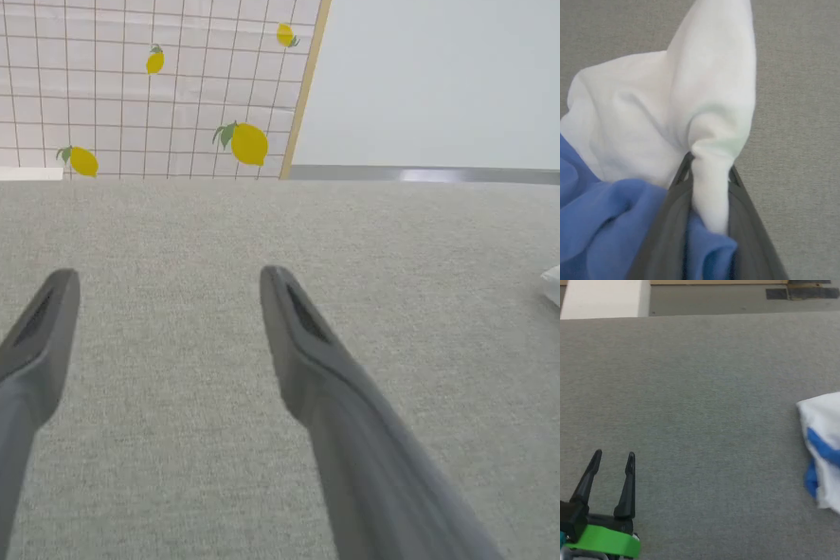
- camera to the white panel seen at <497, 39> longer than camera to pixel <409, 511>?
- yes
- camera to pixel <285, 455> longer than camera to pixel <315, 14>?
- no
- camera to pixel <525, 207> longer than camera to pixel <244, 435>?
- yes
- What is the distance between the white panel seen at <497, 39> and pixel <315, 14>, measured point to point?
- roughly 22.6 inches
- 50 inches: is pixel <267, 71> farther than that from the camera?
- no
- Pixel <285, 455> from pixel <267, 71>, distance?
- roughly 31.9 inches
- How far from the camera would you say pixel <205, 114> is?
- roughly 34.9 inches
